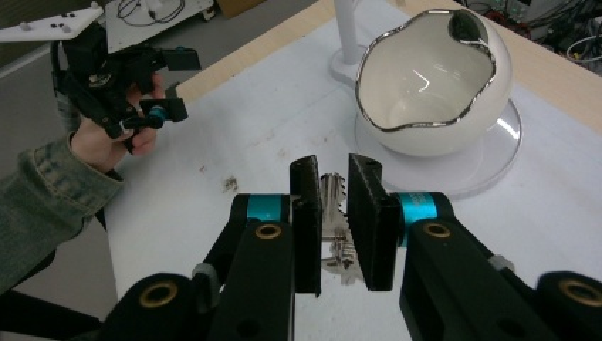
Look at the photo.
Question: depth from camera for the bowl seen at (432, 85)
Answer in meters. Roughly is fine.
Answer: It's 0.34 meters away.

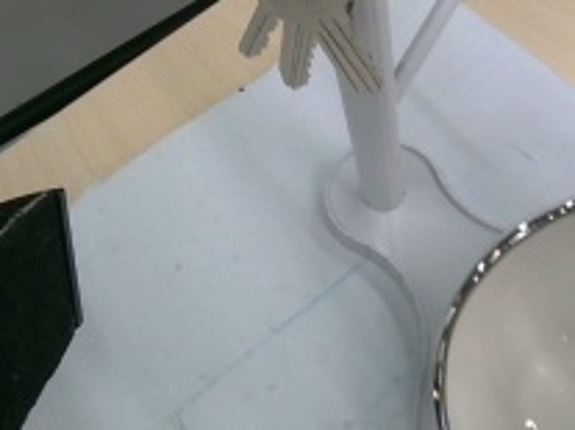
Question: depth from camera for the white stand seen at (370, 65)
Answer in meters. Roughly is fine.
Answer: It's 0.19 meters away.

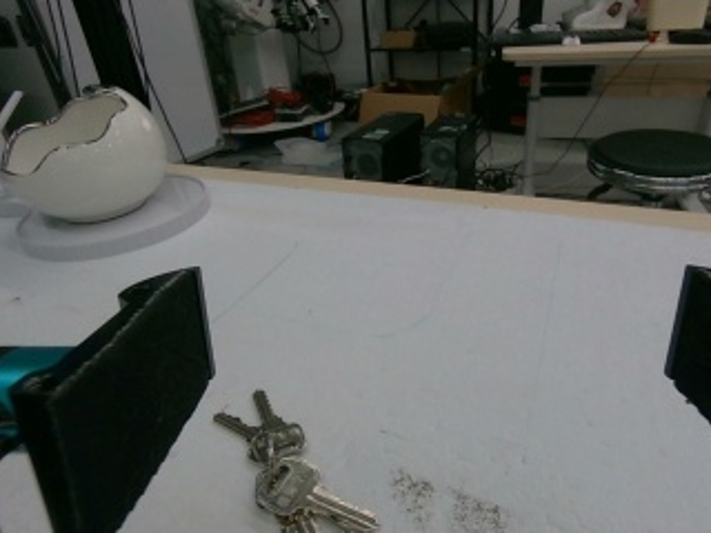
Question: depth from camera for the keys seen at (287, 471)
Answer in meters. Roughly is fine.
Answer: It's 0.21 meters away.

